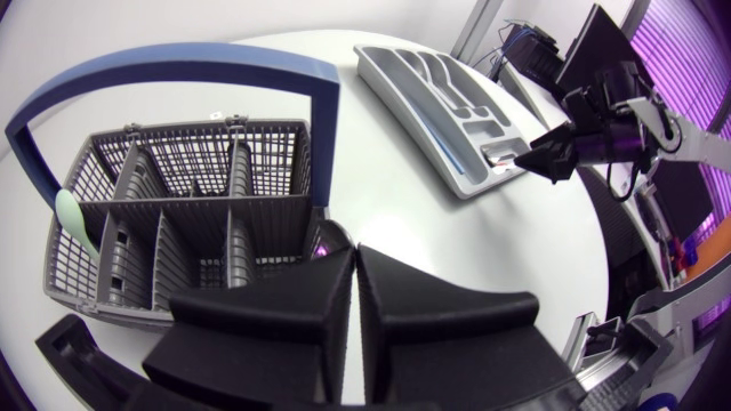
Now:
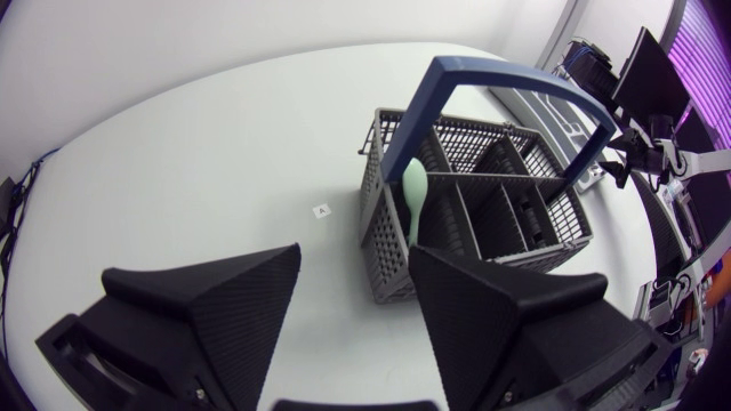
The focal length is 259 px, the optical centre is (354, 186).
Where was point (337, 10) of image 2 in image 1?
[190, 13]
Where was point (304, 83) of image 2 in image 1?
[140, 97]
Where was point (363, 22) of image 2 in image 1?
[222, 19]
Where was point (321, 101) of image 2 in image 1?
[143, 114]
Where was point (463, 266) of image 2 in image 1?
on the gripper
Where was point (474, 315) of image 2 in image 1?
on the gripper
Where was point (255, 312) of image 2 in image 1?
on the gripper
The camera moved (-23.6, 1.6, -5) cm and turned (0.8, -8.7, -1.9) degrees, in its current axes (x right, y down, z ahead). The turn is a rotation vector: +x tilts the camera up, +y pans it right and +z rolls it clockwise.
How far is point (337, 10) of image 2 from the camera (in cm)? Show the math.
In image 1: (190, 13)
Lens distortion: too large to triangulate
Estimated depth ≈ 47.5 cm
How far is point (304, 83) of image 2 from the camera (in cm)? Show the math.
In image 1: (140, 97)
Lens distortion: too large to triangulate
Estimated depth ≈ 43.2 cm
